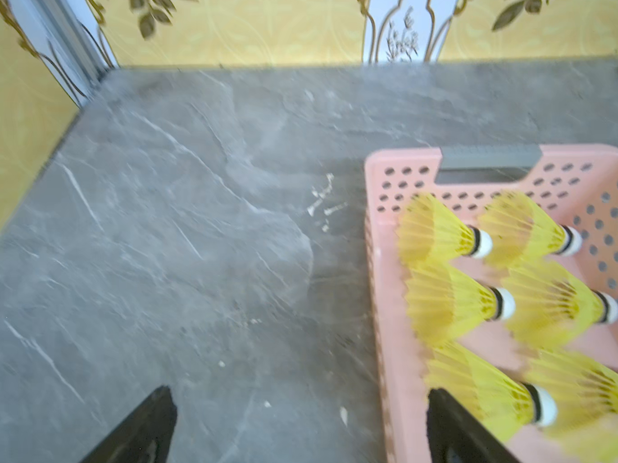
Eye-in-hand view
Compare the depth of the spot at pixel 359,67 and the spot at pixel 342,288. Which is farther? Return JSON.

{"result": "spot at pixel 359,67"}

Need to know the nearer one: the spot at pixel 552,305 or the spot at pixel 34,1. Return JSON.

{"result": "spot at pixel 552,305"}

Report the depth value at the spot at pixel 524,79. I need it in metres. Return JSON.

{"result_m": 0.442}

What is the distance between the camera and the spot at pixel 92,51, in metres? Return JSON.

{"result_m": 0.490}

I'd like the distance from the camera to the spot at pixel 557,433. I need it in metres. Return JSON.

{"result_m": 0.224}

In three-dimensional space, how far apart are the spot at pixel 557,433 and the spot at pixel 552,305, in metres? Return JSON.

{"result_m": 0.085}

